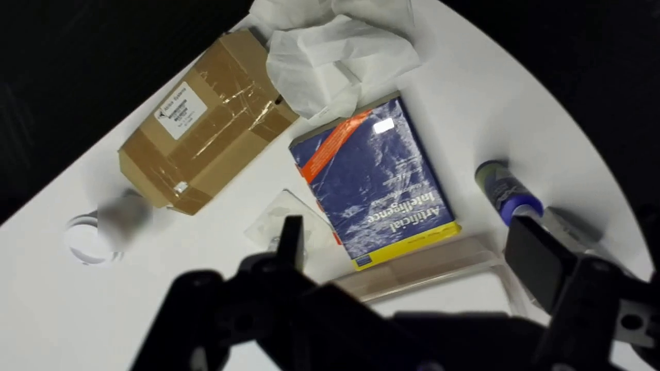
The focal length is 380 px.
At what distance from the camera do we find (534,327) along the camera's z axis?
0.093 metres

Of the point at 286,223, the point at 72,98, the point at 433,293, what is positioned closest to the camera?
the point at 286,223

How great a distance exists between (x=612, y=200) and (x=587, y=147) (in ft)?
0.332

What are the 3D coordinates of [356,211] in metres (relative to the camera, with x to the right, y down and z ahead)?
(0.037, 0.038, 0.600)

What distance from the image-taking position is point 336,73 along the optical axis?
0.530m

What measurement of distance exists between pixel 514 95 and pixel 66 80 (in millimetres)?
1607

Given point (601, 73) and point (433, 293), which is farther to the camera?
point (601, 73)

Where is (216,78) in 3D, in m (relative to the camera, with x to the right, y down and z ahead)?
(-0.163, -0.152, 0.530)

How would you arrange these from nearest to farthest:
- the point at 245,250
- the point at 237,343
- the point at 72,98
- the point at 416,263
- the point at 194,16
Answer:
the point at 237,343 → the point at 416,263 → the point at 245,250 → the point at 194,16 → the point at 72,98

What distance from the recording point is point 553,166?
22.86 inches

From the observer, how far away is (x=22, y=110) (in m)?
1.528

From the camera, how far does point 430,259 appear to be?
618 mm

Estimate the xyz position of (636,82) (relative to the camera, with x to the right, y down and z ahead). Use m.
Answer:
(0.940, -0.326, 1.176)

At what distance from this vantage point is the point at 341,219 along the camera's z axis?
1.990ft

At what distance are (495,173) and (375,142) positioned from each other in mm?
176

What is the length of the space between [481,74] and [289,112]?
28.1cm

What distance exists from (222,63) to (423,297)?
0.443m

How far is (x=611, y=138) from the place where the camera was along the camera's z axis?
124.5cm

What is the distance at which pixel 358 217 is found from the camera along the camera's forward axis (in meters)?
0.603

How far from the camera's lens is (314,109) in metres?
0.549

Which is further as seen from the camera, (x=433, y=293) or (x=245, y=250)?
(x=245, y=250)

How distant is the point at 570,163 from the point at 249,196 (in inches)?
20.16

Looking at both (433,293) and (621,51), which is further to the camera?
(621,51)
